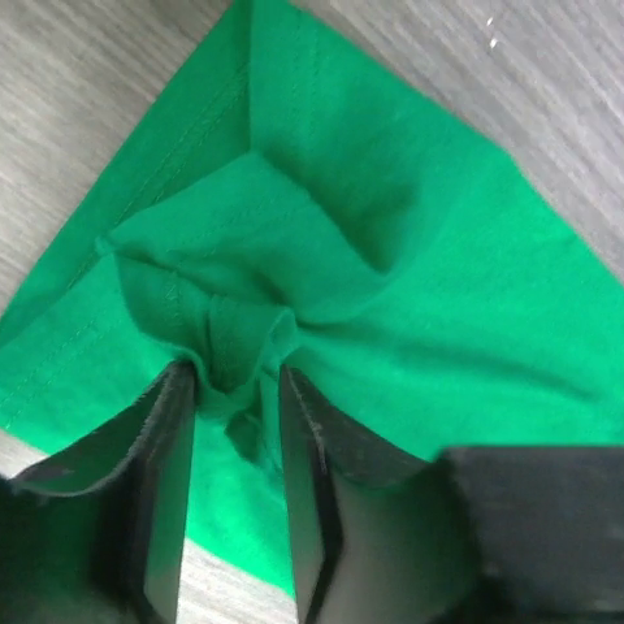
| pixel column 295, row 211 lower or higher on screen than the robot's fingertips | higher |
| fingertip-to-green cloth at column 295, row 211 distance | 51 mm |
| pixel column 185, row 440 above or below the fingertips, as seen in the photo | below |
